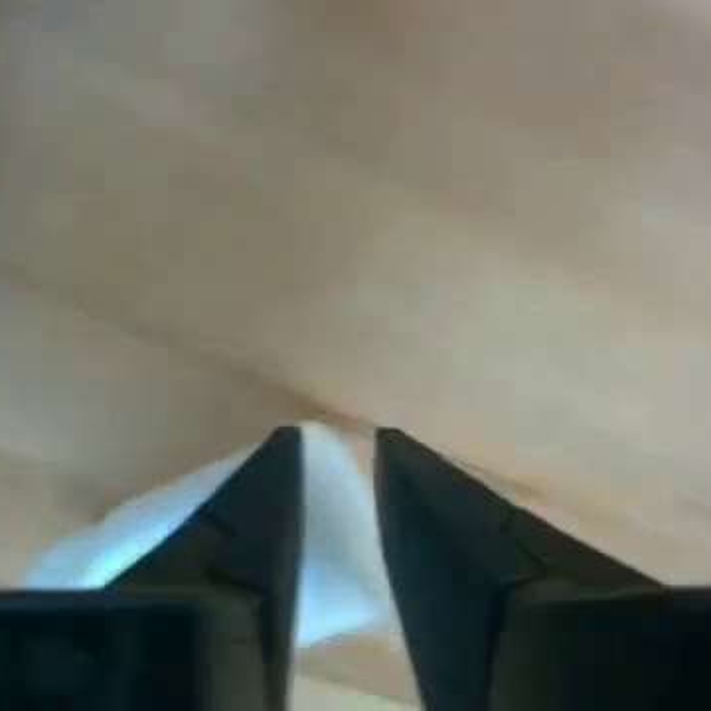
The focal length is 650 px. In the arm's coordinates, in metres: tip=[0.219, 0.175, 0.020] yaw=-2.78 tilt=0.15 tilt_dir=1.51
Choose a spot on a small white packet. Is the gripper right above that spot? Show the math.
Small white packet: pixel (334, 544)
Where the gripper would land: (350, 377)
Gap right in the picture ≈ -0.001 m
Gap up in the picture ≈ -0.043 m
Picture right, in the arm's axes = (cos(yaw), sin(yaw)) = (cos(-2.78), sin(-2.78)) = (-0.935, -0.354)
Picture up, in the arm's axes = (-sin(yaw), cos(yaw)) = (0.354, -0.935)
Move = gap right × picture right + gap up × picture up = -0.001 × (-0.935, -0.354) + (-0.043) × (0.354, -0.935) = (-0.014, 0.041) m
Goal = tip + move = (0.219, 0.175) + (-0.014, 0.041) = (0.205, 0.216) m
Length of the move = √((-0.014)² + 0.041²) = 0.043 m
Lined up (within 0.02 m)? 0.043 ≥ 0.02, so no
